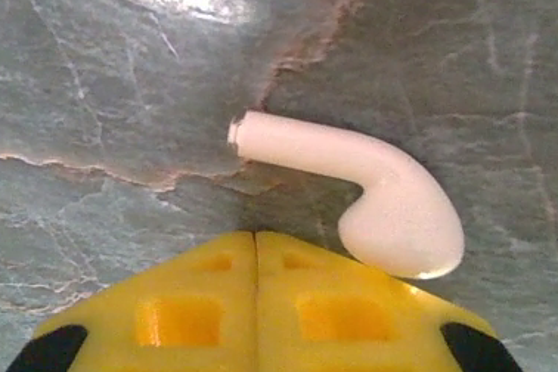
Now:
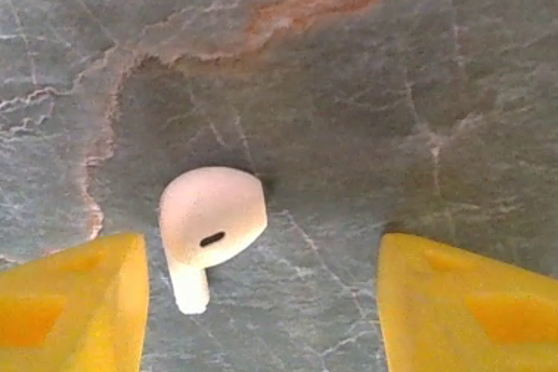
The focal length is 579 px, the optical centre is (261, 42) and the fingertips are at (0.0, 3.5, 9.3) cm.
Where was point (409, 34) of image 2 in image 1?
out of view
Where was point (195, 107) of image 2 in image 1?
[479, 11]
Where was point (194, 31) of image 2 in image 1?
out of view
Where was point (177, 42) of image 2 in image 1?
out of view
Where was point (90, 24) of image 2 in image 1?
out of view
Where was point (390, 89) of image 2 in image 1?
out of view
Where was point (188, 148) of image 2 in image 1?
[440, 66]
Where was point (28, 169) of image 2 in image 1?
[188, 60]
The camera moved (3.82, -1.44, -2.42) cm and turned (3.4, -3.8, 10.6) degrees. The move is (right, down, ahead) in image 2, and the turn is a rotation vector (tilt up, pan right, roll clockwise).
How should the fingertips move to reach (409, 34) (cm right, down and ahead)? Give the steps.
Match in image 1: out of view, so can't triangulate
Depth ≈ 7.4 cm
Right of the camera = (x - centre x) * depth / focal length = (409 - 261) * 7.4 / 579 = 1.9 cm
Down from the camera = (y - centre y) * depth / focal length = (34 - 42) * 7.4 / 579 = -0.1 cm
Offset = (right, down, depth) - fingertips = (1.9, -0.1, 7.4) - (0.0, 3.5, 9.3) = (1.9, -3.6, -1.9) cm
Between the fingers? no
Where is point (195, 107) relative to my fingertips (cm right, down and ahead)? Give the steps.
Match in image 1: (479, 11)
Lens distortion: small
Corrected for the turn = (479, 11) rotated by (-3.4, 3.8, -10.6) degrees = (516, 1)
Parallax in x = 516 - 195 = 321 px
Pixels from centre = 516 - 261 = 255 px
Depth = (focal length * move right - pixels from centre * move ahead) / parallax = (579 * 3.82 - 255 * (-2.42)) / 321 = (2211.78 - (-617.1)) / 321 = 2828.88 / 321 = 8.8 cm
Right of the camera = (x - centre x) * depth / focal length = (195 - 261) * 8.8 / 579 = -1.0 cm
Down from the camera = (y - centre y) * depth / focal length = (107 - 42) * 8.8 / 579 = 1.0 cm
Offset = (right, down, depth) - fingertips = (-1.0, 1.0, 8.8) - (0.0, 3.5, 9.3) = (-1.0, -2.5, -0.5) cm
Between the fingers? no
